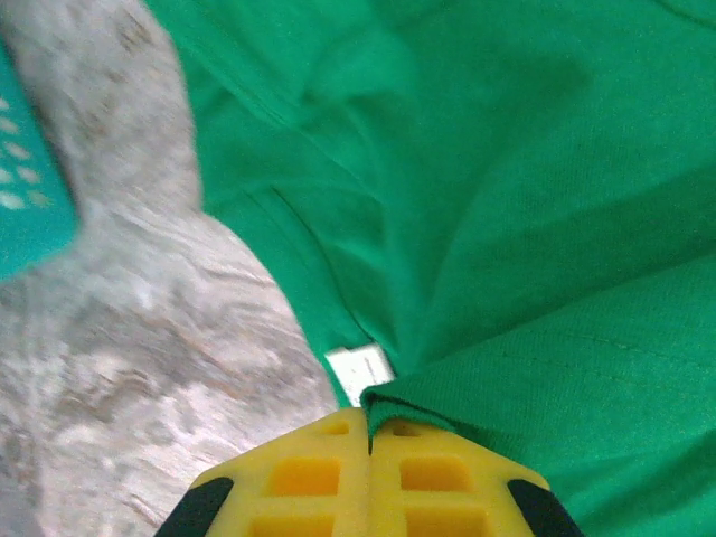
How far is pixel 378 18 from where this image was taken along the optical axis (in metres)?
0.134

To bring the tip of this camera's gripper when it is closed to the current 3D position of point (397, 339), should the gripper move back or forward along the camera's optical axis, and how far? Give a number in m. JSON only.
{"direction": "forward", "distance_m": 0.066}

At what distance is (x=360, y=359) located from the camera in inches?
6.50

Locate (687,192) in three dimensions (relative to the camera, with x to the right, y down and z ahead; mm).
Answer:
(87, -20, 116)

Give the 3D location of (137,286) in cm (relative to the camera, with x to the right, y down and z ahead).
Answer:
(-10.5, 0.8, 20.3)

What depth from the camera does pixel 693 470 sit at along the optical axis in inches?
5.05

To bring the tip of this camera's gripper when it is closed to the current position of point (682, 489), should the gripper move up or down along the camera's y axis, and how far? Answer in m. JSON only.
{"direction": "down", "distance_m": 0.031}

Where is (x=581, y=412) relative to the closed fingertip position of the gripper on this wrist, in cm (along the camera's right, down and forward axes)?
(4.7, -0.3, 0.3)

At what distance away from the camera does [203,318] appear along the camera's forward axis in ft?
0.634

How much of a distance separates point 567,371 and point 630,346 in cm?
1.8

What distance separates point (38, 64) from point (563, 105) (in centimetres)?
21.5

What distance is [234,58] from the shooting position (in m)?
0.151

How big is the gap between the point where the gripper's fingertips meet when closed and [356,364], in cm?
7.4

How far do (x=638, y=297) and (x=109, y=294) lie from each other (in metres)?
0.217

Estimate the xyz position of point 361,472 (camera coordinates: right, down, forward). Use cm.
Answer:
(0.0, 3.0, 6.5)

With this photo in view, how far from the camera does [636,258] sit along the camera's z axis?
0.121 m

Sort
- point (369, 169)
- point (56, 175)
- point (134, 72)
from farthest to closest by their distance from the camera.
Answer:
point (56, 175) > point (134, 72) > point (369, 169)

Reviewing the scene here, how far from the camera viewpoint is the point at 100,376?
0.749 feet

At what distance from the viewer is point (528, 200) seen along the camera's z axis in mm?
129

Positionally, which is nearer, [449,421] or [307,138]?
[449,421]

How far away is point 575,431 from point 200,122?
160 mm

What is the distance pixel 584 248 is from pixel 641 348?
0.114ft

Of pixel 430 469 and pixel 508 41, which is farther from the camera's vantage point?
pixel 508 41

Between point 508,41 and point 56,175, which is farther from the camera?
point 56,175

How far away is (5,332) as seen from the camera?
0.818 feet

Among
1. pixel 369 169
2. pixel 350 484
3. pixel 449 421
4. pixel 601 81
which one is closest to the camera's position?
pixel 350 484

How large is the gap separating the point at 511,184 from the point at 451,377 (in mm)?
67
